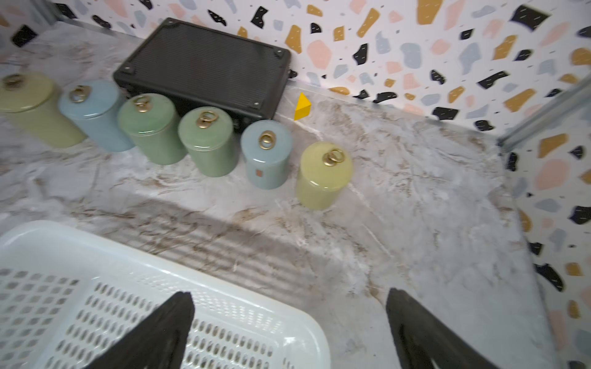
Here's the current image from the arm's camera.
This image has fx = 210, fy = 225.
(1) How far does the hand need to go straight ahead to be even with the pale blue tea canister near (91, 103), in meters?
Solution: 0.260 meters
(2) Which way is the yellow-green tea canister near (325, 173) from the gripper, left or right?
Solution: right
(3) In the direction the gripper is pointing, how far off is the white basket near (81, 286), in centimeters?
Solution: 12.3 centimeters
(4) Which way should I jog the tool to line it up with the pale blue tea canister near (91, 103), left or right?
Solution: left
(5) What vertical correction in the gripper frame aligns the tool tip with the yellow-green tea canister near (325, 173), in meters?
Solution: 0.033 meters down
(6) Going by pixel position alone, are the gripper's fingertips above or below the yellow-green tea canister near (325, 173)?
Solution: below
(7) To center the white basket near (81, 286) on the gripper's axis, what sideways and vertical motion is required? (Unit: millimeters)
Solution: 278 millimeters left, 147 millimeters down
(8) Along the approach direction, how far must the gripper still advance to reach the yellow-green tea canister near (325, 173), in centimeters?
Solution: 20.9 centimeters
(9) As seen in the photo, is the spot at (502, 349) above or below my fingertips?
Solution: below
